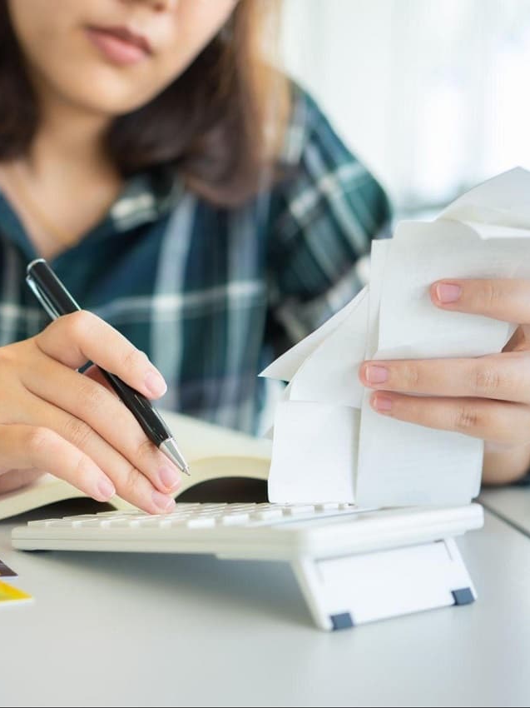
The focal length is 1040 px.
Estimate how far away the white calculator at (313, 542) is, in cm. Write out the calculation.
Opposite edges: (13, 548), (460, 548)
Real size ≈ 22.4 cm
Size in the image = 460 − 13 = 447 px
Distance = focal length × real size ÷ size in the image = 1040 × 22.4 ÷ 447 = 52.1 cm
